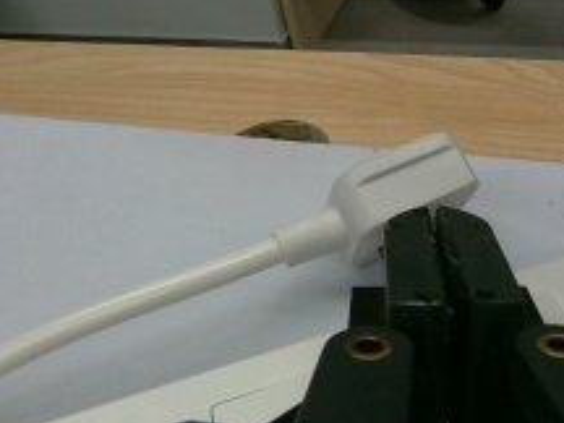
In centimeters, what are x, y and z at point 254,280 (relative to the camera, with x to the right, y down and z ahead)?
(-0.7, 2.0, 17.0)

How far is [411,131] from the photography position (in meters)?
0.239

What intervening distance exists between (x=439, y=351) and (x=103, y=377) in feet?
0.360

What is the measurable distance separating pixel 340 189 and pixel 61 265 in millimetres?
101

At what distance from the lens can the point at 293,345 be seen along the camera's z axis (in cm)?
12.0

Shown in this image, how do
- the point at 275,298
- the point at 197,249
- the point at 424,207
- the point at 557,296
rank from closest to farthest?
the point at 557,296 < the point at 424,207 < the point at 275,298 < the point at 197,249

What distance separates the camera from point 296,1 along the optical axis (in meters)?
1.427

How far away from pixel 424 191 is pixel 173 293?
0.065 metres

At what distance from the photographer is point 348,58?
11.50 inches

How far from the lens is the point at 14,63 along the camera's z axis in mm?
364

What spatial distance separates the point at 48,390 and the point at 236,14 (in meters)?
1.403

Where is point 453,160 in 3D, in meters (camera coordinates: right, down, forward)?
(0.043, -0.013, 0.139)

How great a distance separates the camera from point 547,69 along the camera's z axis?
250mm

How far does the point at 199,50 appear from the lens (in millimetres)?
332

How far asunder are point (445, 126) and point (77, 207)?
146mm

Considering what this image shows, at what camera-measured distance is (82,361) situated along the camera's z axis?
16.3cm

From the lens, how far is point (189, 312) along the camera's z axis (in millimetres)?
167

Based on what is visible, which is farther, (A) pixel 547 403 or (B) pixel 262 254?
(B) pixel 262 254

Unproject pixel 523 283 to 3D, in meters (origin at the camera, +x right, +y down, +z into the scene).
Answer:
(0.053, 0.016, 0.117)

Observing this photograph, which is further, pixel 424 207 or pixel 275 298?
pixel 275 298

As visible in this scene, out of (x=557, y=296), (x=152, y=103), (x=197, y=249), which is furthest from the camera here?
(x=152, y=103)

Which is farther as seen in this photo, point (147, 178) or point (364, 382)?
point (147, 178)

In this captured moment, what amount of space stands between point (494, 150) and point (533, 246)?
0.076 m
